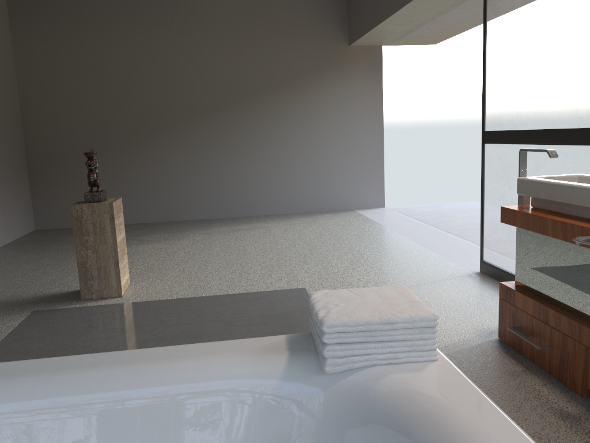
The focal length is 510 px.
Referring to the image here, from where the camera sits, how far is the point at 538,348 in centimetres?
228

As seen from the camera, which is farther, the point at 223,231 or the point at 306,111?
the point at 306,111

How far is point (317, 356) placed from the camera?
142 centimetres

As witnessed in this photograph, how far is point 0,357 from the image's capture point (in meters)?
2.75

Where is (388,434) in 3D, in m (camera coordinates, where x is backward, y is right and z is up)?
(-1.18, 0.22, -0.51)

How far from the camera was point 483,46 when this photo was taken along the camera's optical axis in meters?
3.71

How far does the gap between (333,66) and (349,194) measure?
1831 mm

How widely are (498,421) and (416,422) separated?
0.57 ft

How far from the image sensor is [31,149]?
6.78 metres

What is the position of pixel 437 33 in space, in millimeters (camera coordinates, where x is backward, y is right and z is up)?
(-6469, 1806, 2317)

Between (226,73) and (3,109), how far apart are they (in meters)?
2.80

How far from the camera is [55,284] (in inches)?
164

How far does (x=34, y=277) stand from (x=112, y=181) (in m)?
2.76

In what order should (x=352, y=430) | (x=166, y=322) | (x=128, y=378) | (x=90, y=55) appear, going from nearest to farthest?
1. (x=352, y=430)
2. (x=128, y=378)
3. (x=166, y=322)
4. (x=90, y=55)

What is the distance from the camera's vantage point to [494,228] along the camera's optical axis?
9.24 metres

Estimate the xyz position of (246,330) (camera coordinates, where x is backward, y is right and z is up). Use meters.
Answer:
(-2.99, -0.28, -0.66)

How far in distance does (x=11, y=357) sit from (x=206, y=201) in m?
4.58

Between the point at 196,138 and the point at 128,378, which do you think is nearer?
the point at 128,378

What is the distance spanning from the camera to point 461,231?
5.61 metres

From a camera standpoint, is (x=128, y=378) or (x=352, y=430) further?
(x=128, y=378)

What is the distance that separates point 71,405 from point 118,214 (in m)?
2.61

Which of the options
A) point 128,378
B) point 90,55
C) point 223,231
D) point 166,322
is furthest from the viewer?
point 90,55

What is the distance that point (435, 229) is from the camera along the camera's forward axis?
5733 millimetres
